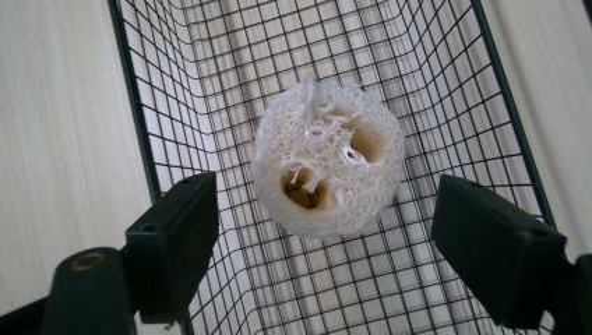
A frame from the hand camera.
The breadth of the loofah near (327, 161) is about 0.057 meters.
